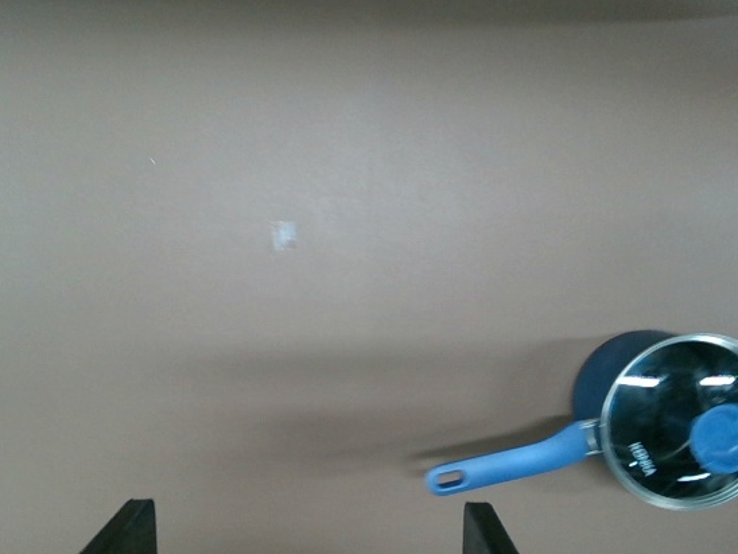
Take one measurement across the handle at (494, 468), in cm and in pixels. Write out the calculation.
True span ≈ 17.3 cm
Endpoints: (428, 490), (596, 435)
Span in pixels = √((596 - 428)² + (490 - 435)²) = 177 px
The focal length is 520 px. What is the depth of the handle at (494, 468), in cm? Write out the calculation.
Depth = focal length × true span / span in pixels = 520 × 17.3 / 177 = 50.8 cm
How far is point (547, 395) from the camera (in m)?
0.573
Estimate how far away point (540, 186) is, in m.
0.551
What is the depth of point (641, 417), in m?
0.491
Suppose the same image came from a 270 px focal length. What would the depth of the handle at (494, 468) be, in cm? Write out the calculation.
Depth = focal length × true span / span in pixels = 270 × 17.3 / 177 = 26.4 cm
